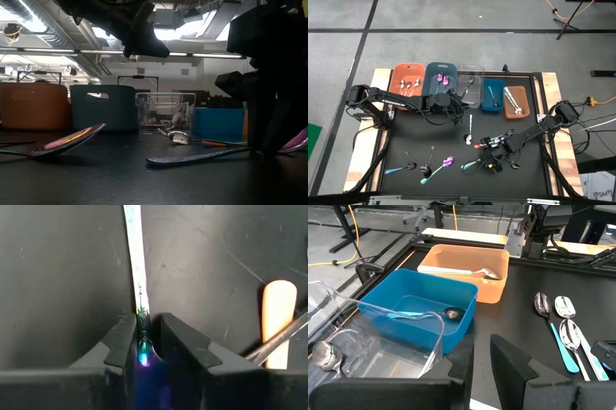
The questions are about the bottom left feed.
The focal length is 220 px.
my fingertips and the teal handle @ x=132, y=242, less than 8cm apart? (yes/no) yes
